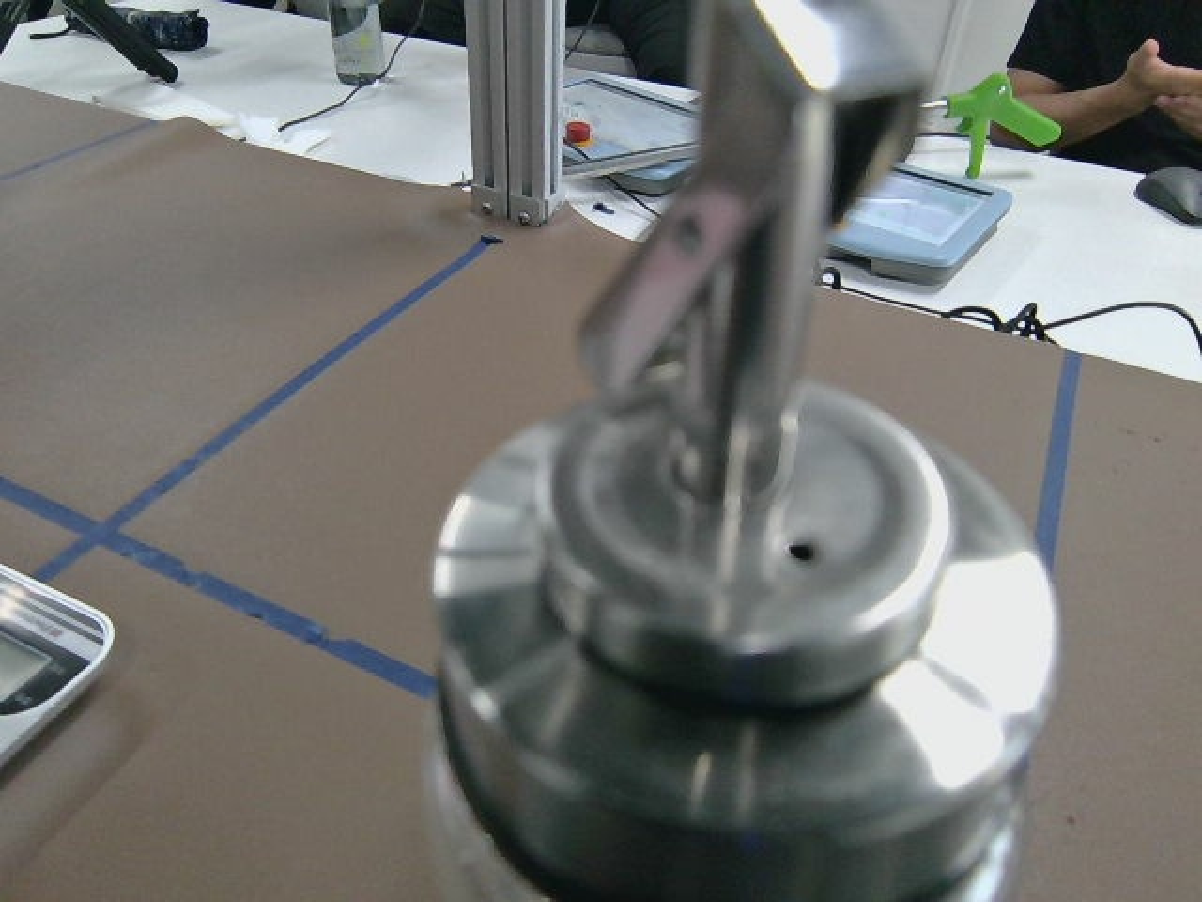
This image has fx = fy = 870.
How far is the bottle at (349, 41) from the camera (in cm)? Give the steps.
Physical span: about 6.5 cm
Endpoints: (333, 43), (380, 39)
Apparent span = sqrt((380 - 333)^2 + (43 - 39)^2) = 47 px
Depth = focal length * physical span / apparent span = 870 * 6.5 / 47 = 120.3 cm
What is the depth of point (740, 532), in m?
0.119
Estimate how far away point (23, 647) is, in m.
0.320
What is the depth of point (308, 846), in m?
0.290
